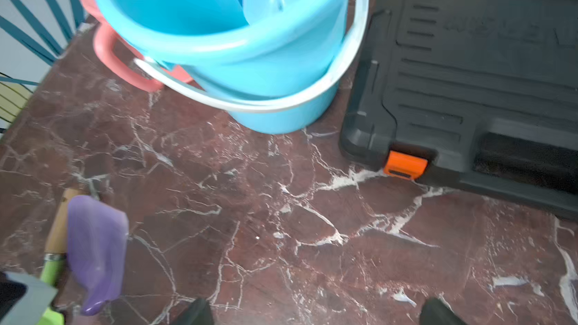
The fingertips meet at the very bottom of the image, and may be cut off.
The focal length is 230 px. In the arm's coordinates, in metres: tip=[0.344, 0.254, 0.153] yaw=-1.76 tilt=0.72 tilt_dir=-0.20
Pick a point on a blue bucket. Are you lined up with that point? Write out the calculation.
Blue bucket: pixel (218, 40)
Where the gripper would land if lowered straight down: (315, 270)
Gap right in the image ≈ -0.053 m
Gap up in the image ≈ 0.122 m
Image right, in the arm's axes = (cos(yaw), sin(yaw)) = (cos(-1.76), sin(-1.76)) = (-0.188, -0.982)
Image up, in the arm's axes = (-sin(yaw), cos(yaw)) = (0.982, -0.188)
Move = gap right · image right + gap up · image up = -0.053 · (-0.188, -0.982) + 0.122 · (0.982, -0.188) = (0.130, 0.029) m
Goal = tip + move = (0.344, 0.254) + (0.130, 0.029) = (0.474, 0.283) m
Length of the move = √(0.130² + 0.029²) = 0.133 m
Lined up (within 0.02 m)? 0.133 ≥ 0.02, so no
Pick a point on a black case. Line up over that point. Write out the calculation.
Black case: pixel (504, 82)
Where the gripper would land if lowered straight down: (315, 270)
Gap right in the image ≈ 0.154 m
Gap up in the image ≈ 0.143 m
Image right, in the arm's axes = (cos(yaw), sin(yaw)) = (cos(-1.76), sin(-1.76)) = (-0.188, -0.982)
Image up, in the arm's axes = (-sin(yaw), cos(yaw)) = (0.982, -0.188)
Move = gap right · image right + gap up · image up = 0.154 · (-0.188, -0.982) + 0.143 · (0.982, -0.188) = (0.111, -0.178) m
Goal = tip + move = (0.344, 0.254) + (0.111, -0.178) = (0.455, 0.076) m
Length of the move = √(0.111² + (-0.178)²) = 0.210 m
Lined up to begin with (within 0.02 m)? 0.210 ≥ 0.02, so no
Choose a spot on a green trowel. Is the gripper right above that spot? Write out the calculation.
Green trowel: pixel (52, 322)
Where the gripper would land if lowered straight down: (315, 270)
Gap right in the image ≈ -0.250 m
Gap up in the image ≈ -0.045 m
Image right, in the arm's axes = (cos(yaw), sin(yaw)) = (cos(-1.76), sin(-1.76)) = (-0.188, -0.982)
Image up, in the arm's axes = (-sin(yaw), cos(yaw)) = (0.982, -0.188)
Move = gap right · image right + gap up · image up = -0.250 · (-0.188, -0.982) + (-0.045) · (0.982, -0.188) = (0.003, 0.254) m
Goal = tip + move = (0.344, 0.254) + (0.003, 0.254) = (0.347, 0.508) m
Length of the move = √(0.003² + 0.254²) = 0.254 m
Lined up (within 0.02 m)? 0.254 ≥ 0.02, so no
